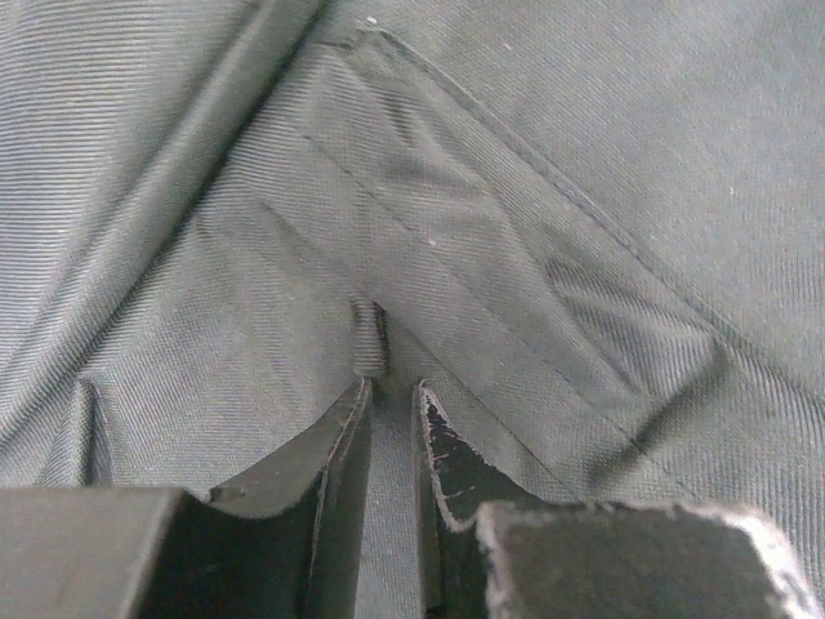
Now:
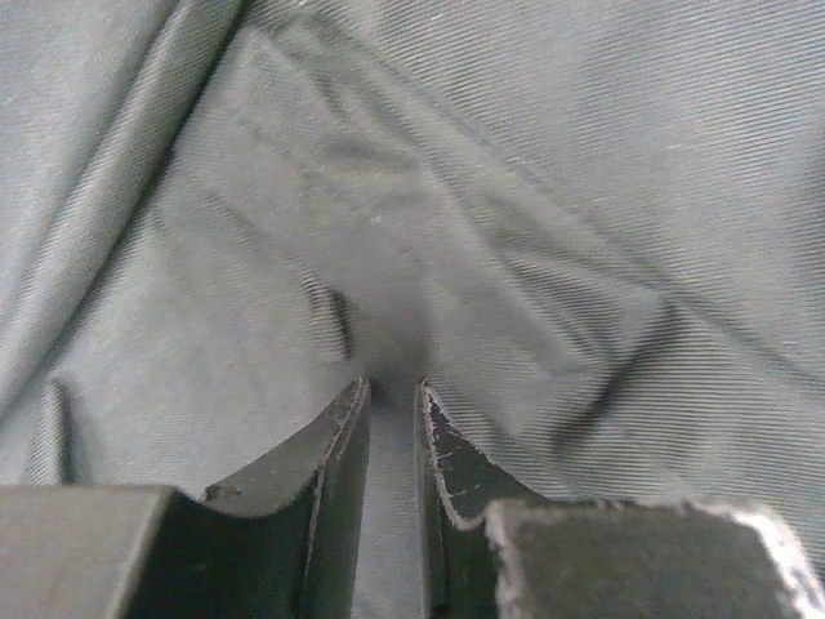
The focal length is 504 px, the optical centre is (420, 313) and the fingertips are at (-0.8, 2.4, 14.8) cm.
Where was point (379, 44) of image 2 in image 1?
[449, 69]
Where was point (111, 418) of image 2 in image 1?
[137, 421]
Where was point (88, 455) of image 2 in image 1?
[109, 458]
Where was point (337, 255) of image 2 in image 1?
[387, 273]
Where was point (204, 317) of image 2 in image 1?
[242, 325]
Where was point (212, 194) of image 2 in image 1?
[264, 205]
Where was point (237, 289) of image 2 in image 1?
[279, 298]
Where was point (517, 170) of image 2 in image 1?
[575, 203]
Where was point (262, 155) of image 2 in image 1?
[321, 171]
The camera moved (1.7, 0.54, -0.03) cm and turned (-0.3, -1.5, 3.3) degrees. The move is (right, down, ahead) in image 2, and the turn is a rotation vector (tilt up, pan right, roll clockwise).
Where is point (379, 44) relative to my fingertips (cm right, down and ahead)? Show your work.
In image 1: (449, 69)
Lens distortion: small
With the camera's turn undone = (449, 69) rotated by (0.3, 1.5, -3.3) degrees = (448, 64)
Disparity in x = 448 - 379 = 69 px
Pixels from centre = 448 - 420 = 28 px
Depth = (focal length * move right - pixels from centre * move ahead) / disparity = (504 * 1.7 - 28 * (-0.03)) / 69 = (856.8 - (-0.84)) / 69 = 857.64 / 69 = 12.4 cm
Right of the camera = (x - centre x) * depth / focal length = (379 - 420) * 12.4 / 504 = -1.0 cm
Down from the camera = (y - centre y) * depth / focal length = (44 - 313) * 12.4 / 504 = -6.6 cm
From the fingertips = (right, down, depth) - fingertips = (-1.0, -6.6, 12.4) - (-0.8, 2.4, 14.8) = (-0.2, -9.0, -2.4) cm
Between the fingers? no
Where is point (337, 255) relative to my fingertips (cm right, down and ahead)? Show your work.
In image 1: (387, 273)
Lens distortion: small
With the camera's turn undone = (387, 273) rotated by (0.3, 1.5, -3.3) degrees = (398, 272)
Disparity in x = 398 - 337 = 61 px
Pixels from centre = 398 - 420 = -22 px
Depth = (focal length * move right - pixels from centre * move ahead) / disparity = (504 * 1.7 - (-22) * (-0.03)) / 61 = (856.8 - 0.66) / 61 = 856.14 / 61 = 14.0 cm
Right of the camera = (x - centre x) * depth / focal length = (337 - 420) * 14.0 / 504 = -2.3 cm
Down from the camera = (y - centre y) * depth / focal length = (255 - 313) * 14.0 / 504 = -1.6 cm
From the fingertips = (right, down, depth) - fingertips = (-2.3, -1.6, 14.0) - (-0.8, 2.4, 14.8) = (-1.5, -4.0, -0.8) cm
Between the fingers? no
